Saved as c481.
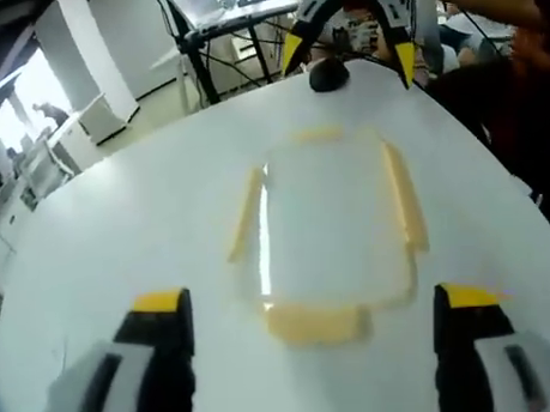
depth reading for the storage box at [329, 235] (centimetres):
20.8
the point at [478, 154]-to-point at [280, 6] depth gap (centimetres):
20.0
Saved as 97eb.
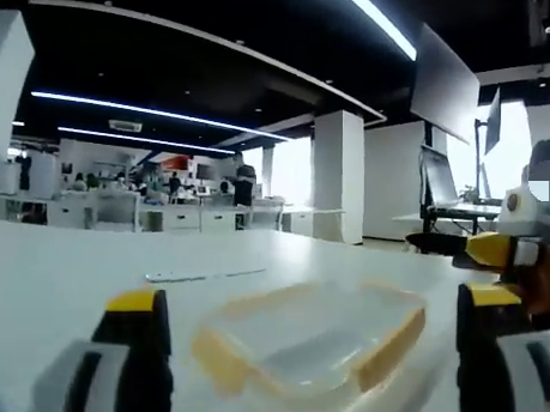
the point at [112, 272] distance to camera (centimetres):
45.1
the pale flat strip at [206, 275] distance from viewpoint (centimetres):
53.2
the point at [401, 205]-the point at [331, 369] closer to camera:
point at [331, 369]
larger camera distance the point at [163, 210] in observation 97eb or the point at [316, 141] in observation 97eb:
point at [316, 141] in observation 97eb
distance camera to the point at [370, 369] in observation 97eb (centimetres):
12.6
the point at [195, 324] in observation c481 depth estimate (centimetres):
19.7
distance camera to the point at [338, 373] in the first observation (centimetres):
13.8
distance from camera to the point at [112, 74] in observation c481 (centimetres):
300.0
